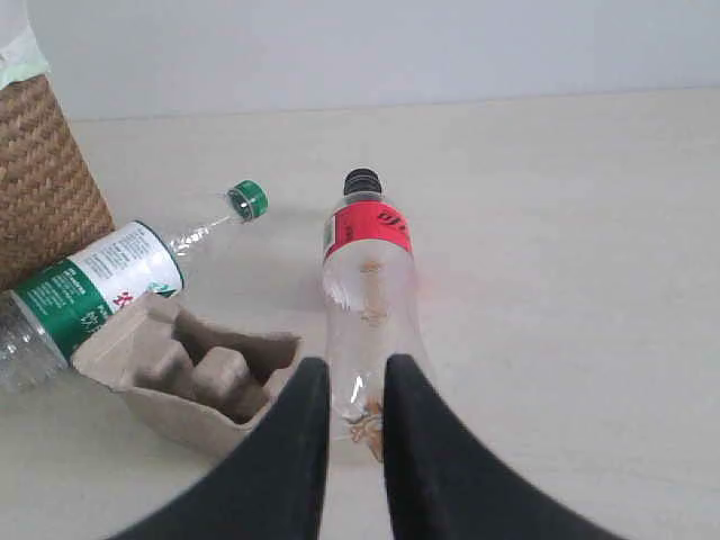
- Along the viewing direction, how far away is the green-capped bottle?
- 36.3 cm.
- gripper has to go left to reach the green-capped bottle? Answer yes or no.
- Yes.
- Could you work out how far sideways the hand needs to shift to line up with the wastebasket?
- 22.5 cm to the left.
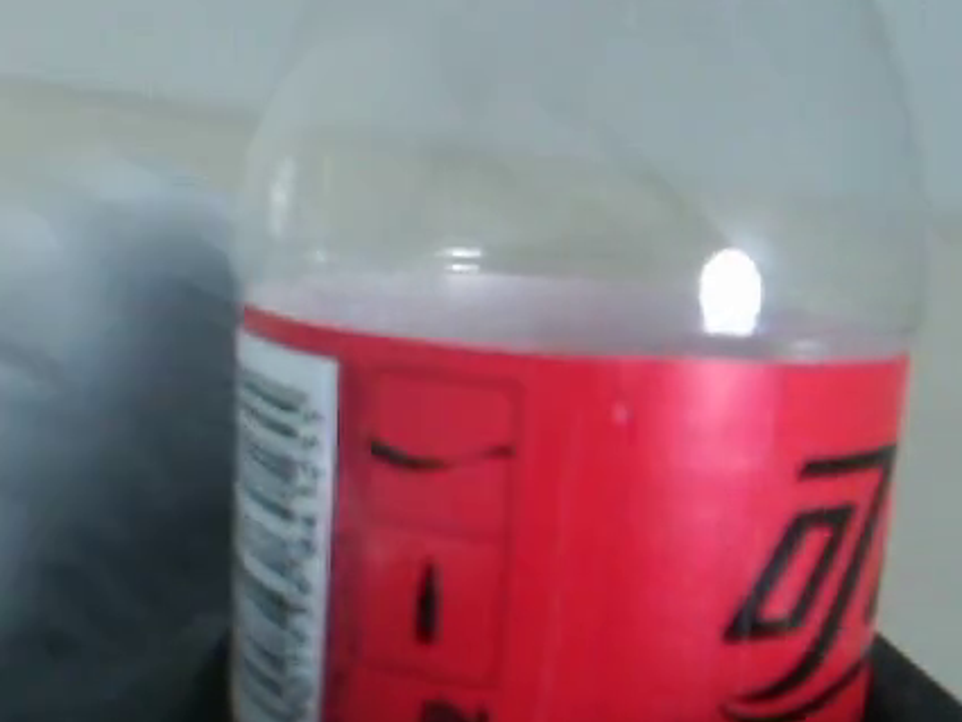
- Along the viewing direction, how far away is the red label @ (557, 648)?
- 8.1 cm.
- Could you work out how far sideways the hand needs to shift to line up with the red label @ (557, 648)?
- 0.2 cm to the right.
